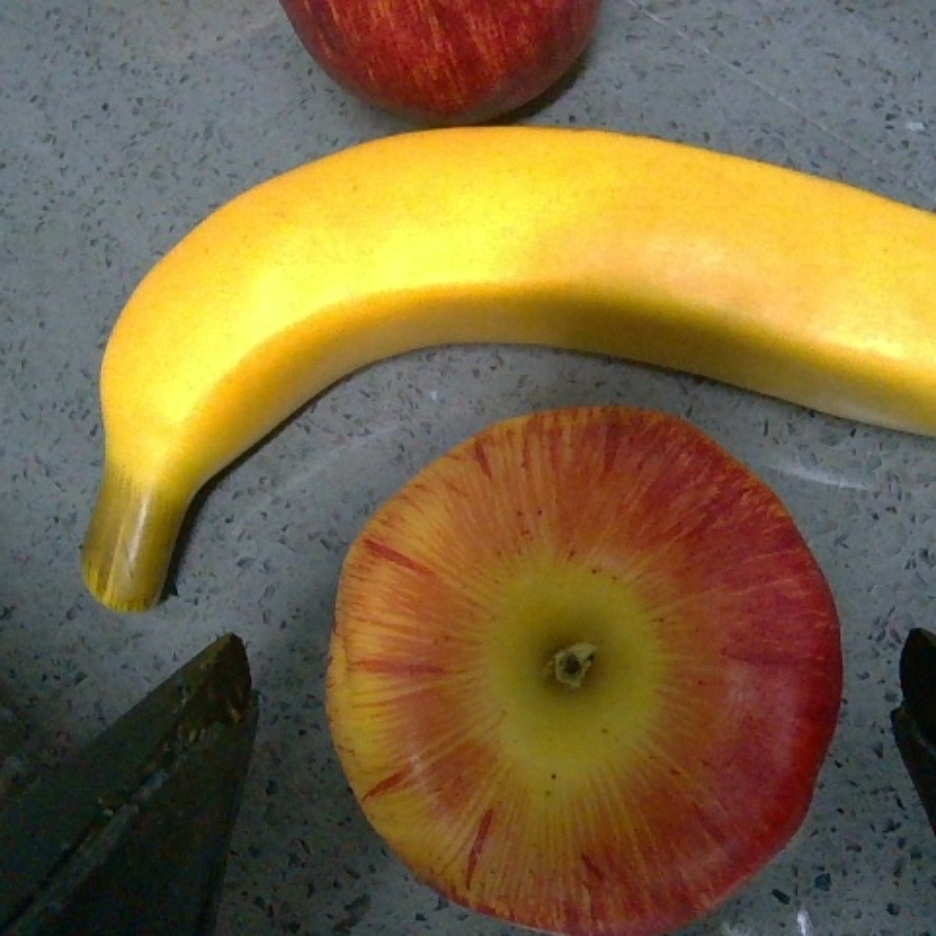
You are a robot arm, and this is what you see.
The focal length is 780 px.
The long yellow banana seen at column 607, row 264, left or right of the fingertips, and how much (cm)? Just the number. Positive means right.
+1
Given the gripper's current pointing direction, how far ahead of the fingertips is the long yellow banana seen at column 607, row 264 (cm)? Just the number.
6
